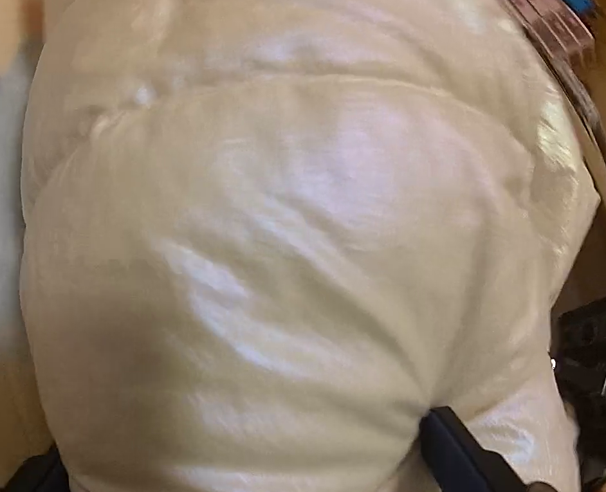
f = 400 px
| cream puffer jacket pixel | (275, 248) |
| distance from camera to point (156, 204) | 0.067 m. |
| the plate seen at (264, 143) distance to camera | Plate not visible. |
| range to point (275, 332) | 0.070 m. |
